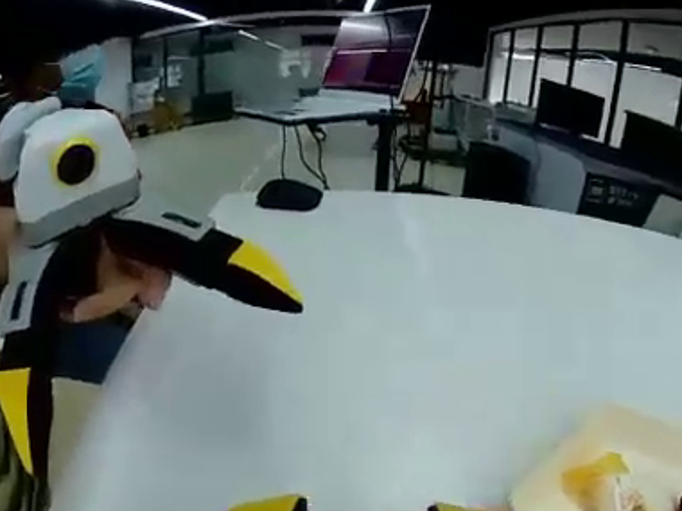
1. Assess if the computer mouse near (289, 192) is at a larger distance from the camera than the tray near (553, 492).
yes
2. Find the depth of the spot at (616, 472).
about 14.9 cm
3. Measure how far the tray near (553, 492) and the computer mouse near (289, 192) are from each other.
about 49.5 cm
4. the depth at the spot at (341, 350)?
about 28.4 cm
